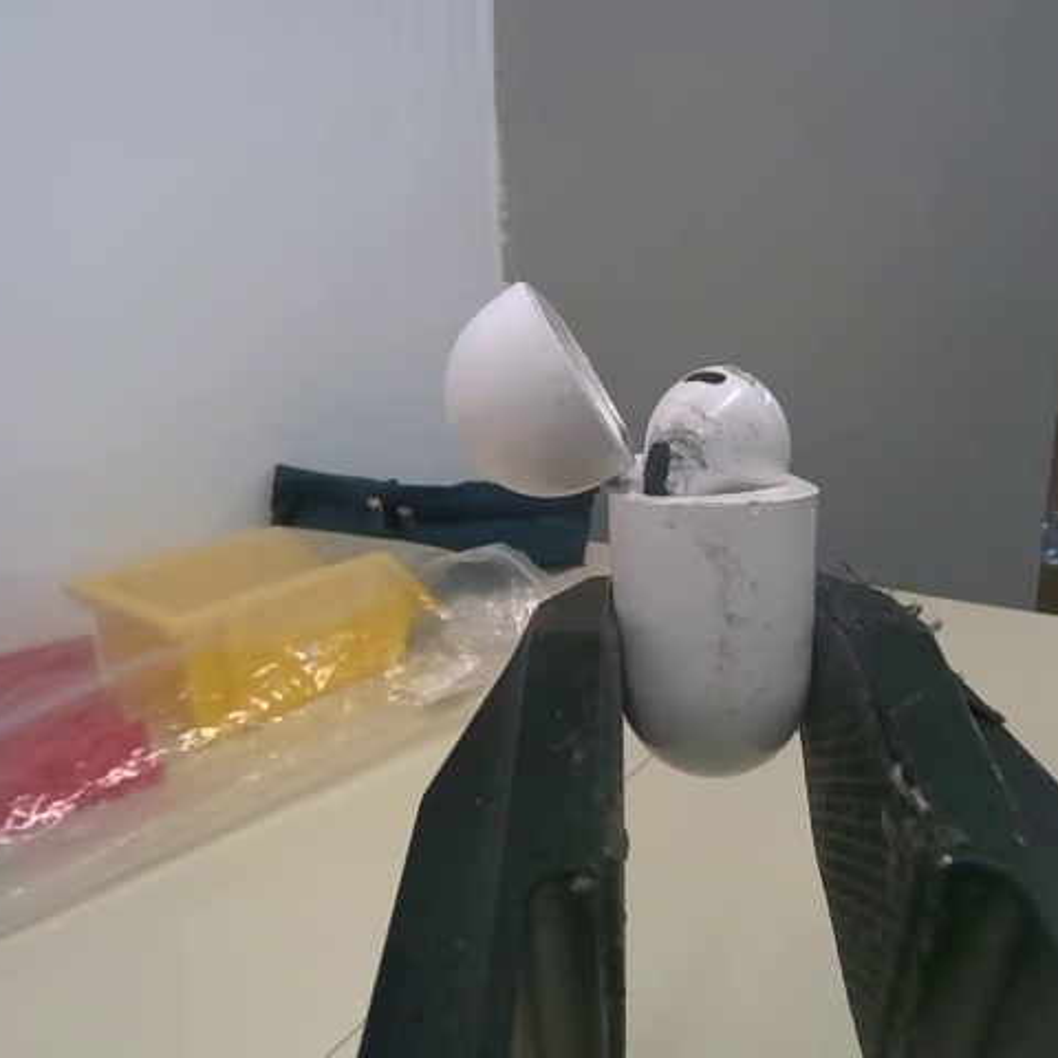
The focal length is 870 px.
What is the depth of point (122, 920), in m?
0.314
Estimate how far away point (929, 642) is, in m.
0.077
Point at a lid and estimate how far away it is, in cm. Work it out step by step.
Position in the image: (538, 424)
Edges: (475, 316), (576, 492)
Span in pixels = √((576 − 475)² + (492 − 316)²) = 203 px
Real span ≈ 2.0 cm
Depth = focal length × real span / span in pixels = 870 × 2.0 / 203 = 8.6 cm
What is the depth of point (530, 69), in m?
0.819
